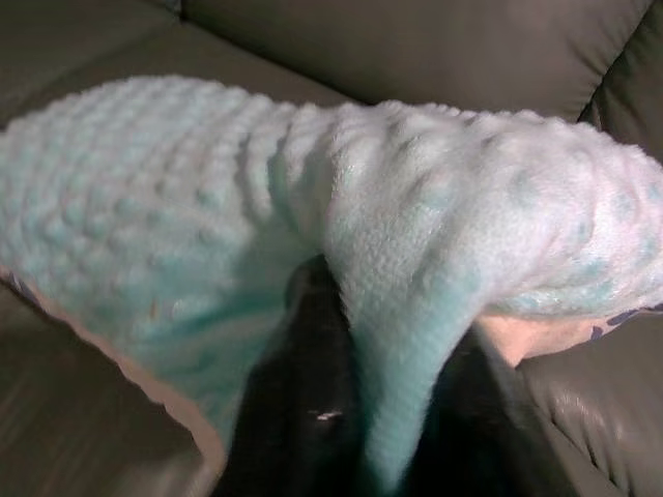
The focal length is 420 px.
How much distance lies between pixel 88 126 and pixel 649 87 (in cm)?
56.0

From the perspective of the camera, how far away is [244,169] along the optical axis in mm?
127

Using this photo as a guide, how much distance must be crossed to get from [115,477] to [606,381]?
1.354 ft

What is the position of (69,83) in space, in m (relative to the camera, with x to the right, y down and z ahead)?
(-0.295, -0.188, 0.474)

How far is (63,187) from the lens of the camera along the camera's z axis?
142 mm

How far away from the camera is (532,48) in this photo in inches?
18.67

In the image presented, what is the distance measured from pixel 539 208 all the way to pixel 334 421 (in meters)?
0.049

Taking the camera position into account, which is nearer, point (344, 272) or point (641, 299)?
point (344, 272)

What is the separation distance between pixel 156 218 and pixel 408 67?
0.461 metres

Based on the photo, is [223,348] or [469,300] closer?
[469,300]

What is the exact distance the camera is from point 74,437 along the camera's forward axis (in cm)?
27.7

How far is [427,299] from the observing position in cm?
6.1

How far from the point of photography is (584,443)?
36.1 centimetres

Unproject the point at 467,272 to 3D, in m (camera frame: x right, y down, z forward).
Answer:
(0.020, 0.004, 0.062)

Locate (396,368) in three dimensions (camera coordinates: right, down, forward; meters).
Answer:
(0.010, 0.017, 0.060)

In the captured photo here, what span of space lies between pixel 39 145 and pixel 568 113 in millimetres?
546

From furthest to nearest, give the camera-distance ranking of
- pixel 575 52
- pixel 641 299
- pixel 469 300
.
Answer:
1. pixel 575 52
2. pixel 641 299
3. pixel 469 300

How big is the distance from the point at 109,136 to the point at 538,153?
0.144m

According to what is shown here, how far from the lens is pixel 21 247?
0.147 meters

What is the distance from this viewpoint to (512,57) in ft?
1.576

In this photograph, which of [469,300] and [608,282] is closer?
[469,300]

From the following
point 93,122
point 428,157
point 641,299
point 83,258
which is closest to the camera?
point 428,157

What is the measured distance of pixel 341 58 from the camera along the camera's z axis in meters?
0.528
